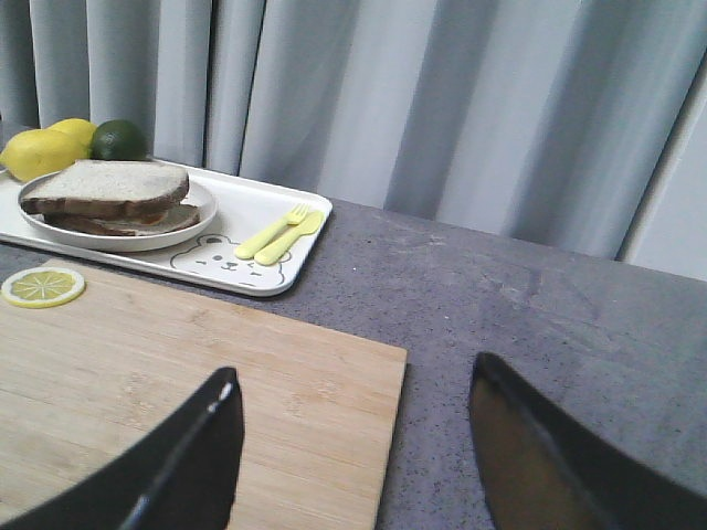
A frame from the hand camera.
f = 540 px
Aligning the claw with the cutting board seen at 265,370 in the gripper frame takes 7 centimeters left and 15 centimeters down.
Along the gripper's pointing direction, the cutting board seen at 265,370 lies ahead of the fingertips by 25 centimeters.
